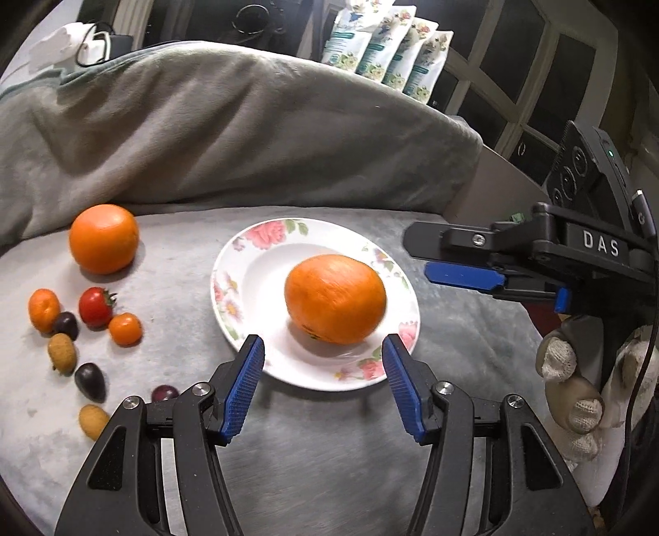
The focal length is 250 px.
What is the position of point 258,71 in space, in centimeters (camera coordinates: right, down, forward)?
(-6.7, -20.7, 19.2)

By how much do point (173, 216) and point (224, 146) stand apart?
101mm

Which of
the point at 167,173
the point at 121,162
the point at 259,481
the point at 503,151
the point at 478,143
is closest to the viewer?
the point at 259,481

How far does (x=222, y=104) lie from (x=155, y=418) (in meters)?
0.266

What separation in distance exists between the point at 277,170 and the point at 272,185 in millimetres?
24

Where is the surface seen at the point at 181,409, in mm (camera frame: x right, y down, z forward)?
(-45, 43, 62)

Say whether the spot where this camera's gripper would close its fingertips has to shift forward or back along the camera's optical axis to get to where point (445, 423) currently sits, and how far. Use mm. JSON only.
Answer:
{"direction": "back", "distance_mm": 72}

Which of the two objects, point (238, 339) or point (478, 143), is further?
point (478, 143)

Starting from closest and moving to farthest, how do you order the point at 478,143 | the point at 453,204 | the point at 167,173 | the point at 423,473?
the point at 423,473 → the point at 167,173 → the point at 478,143 → the point at 453,204

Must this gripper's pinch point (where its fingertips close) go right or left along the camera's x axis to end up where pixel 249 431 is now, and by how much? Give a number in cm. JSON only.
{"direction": "left", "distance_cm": 4.8}

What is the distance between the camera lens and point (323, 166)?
0.313 meters

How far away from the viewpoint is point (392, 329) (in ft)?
0.686

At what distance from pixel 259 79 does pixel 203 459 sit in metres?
0.291

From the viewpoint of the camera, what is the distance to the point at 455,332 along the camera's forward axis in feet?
0.816

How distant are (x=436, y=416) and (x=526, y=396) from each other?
0.888 ft

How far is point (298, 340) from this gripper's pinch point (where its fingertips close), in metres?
0.065

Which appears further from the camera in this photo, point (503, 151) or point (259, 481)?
point (503, 151)

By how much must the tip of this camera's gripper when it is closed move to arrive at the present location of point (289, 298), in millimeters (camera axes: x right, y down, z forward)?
(-23, -19, 36)

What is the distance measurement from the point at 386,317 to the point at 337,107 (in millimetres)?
245

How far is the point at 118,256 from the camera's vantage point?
165 mm

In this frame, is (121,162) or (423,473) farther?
(121,162)

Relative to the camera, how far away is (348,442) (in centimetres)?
14.6

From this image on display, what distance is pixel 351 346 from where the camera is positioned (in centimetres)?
19.8

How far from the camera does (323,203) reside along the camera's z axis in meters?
0.361

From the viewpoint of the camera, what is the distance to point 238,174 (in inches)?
10.55

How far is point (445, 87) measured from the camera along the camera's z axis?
3.282ft

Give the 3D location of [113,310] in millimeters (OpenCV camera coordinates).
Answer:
(-177, 30, 157)
